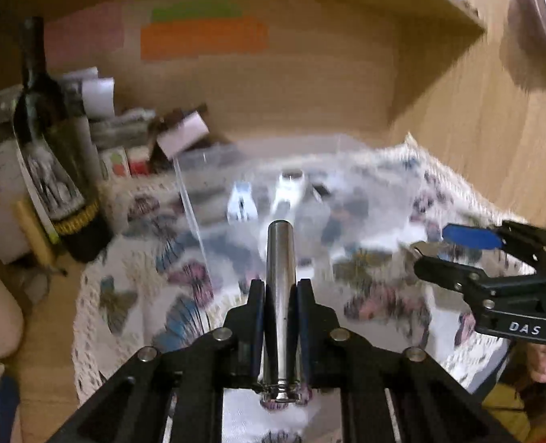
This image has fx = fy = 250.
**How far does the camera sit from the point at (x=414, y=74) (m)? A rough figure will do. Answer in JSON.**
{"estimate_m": 0.40}

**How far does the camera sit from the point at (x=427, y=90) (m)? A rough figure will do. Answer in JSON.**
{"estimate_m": 0.39}

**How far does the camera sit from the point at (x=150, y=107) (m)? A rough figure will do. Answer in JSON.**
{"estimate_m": 0.33}

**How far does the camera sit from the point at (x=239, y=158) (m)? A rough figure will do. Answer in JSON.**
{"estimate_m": 0.33}

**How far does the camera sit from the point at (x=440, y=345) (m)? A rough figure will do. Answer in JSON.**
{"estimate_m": 0.16}

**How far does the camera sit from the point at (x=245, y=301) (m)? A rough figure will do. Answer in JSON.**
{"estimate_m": 0.21}

